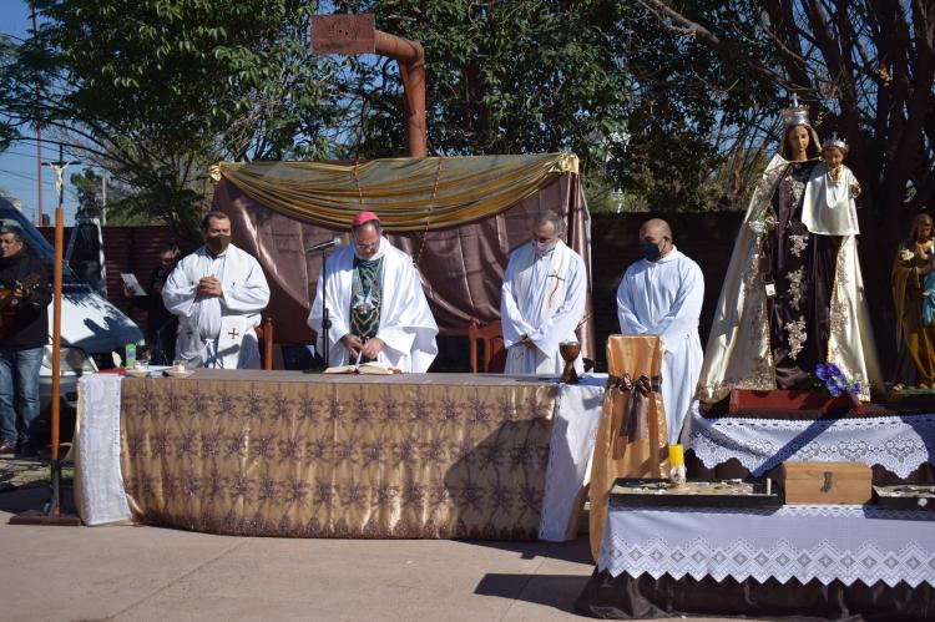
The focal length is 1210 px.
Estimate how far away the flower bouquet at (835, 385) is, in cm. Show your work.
Opposite edges: (817, 366), (860, 404)
Physical size across the line of sight ~ 33.1 cm
Apparent size = sqrt((860 - 817)**2 + (404 - 366)**2) = 57 px
Depth = focal length * physical size / apparent size = 1210 * 33.1 / 57 = 702.6 cm
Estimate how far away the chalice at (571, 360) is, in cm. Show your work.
Opposite edges: (569, 341), (569, 383)
Physical size across the line of sight ~ 25.3 cm
Apparent size = 383 - 341 = 42 px
Depth = focal length * physical size / apparent size = 1210 * 25.3 / 42 = 728.9 cm
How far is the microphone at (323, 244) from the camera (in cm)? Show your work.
Opposite edges: (306, 251), (341, 240)
Physical size across the line of sight ~ 24.7 cm
Apparent size = sqrt((341 - 306)**2 + (251 - 240)**2) = 37 px
Depth = focal length * physical size / apparent size = 1210 * 24.7 / 37 = 807.8 cm
